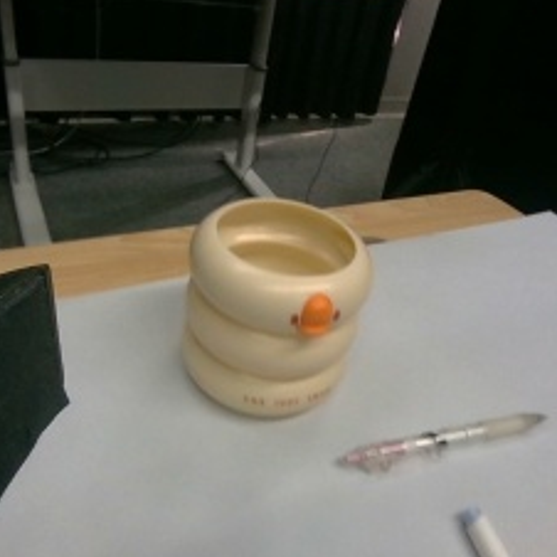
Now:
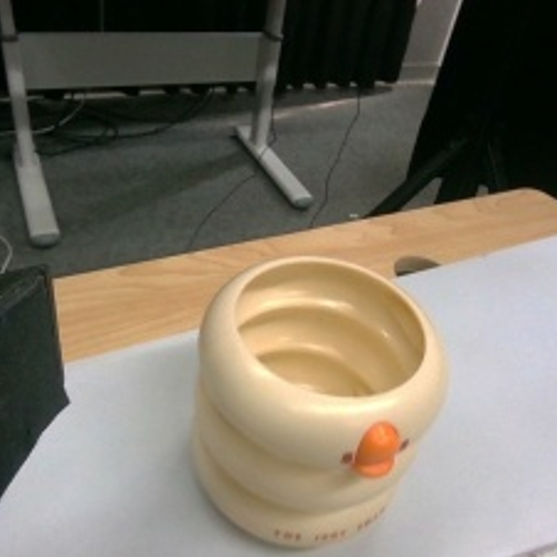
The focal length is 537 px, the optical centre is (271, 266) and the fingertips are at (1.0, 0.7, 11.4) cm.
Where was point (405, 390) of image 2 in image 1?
[337, 277]
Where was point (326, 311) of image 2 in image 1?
[285, 245]
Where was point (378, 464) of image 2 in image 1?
[317, 326]
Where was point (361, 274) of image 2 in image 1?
[312, 213]
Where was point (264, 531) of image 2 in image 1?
[237, 398]
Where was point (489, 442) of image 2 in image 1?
[420, 362]
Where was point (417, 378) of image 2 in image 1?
[347, 271]
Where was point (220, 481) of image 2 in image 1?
[203, 363]
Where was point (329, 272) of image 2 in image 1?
[287, 212]
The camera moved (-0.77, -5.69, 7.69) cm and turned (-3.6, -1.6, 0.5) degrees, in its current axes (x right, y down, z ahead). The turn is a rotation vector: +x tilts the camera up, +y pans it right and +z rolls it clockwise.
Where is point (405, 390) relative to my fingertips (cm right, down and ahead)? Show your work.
In image 1: (337, 277)
Lens distortion: small
Without the rotation = (337, 277) rotated by (3.6, 1.6, -0.5) degrees = (352, 243)
Parallax in y = 243 − 390 = -147 px
Pixels from centre = 243 − 266 = -23 px
Depth = (focal length × move down − pixels from centre × move ahead) / parallax = (537 × (-5.69) − (-23) × 7.69) / (-147) = (-3055.53 − (-176.87)) / (-147) = -2878.66 / (-147) = 19.6 cm
Right of the camera = (x − centre x) × depth / focal length = (405 − 271) × 19.6 / 537 = 4.9 cm
Down from the camera = (y − centre y) × depth / focal length = (390 − 266) × 19.6 / 537 = 4.5 cm
Offset = (right, down, depth) − fingertips = (4.9, 4.5, 19.6) − (1.0, 0.7, 11.4) = (3.9, 3.8, 8.2) cm
Between the fingers? no
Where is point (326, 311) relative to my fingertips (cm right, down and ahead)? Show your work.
In image 1: (285, 245)
Lens distortion: small
Without the rotation = (285, 245) rotated by (3.6, 1.6, -0.5) degrees = (300, 211)
Parallax in y = 211 − 311 = -100 px
Pixels from centre = 211 − 266 = -55 px
Depth = (focal length × move down − pixels from centre × move ahead) / parallax = (537 × (-5.69) − (-55) × 7.69) / (-100) = (-3055.53 − (-422.95)) / (-100) = -2632.58 / (-100) = 26.3 cm
Right of the camera = (x − centre x) × depth / focal length = (326 − 271) × 26.3 / 537 = 2.7 cm
Down from the camera = (y − centre y) × depth / focal length = (311 − 266) × 26.3 / 537 = 2.2 cm
Offset = (right, down, depth) − fingertips = (2.7, 2.2, 26.3) − (1.0, 0.7, 11.4) = (1.7, 1.5, 14.9) cm
Between the fingers? no
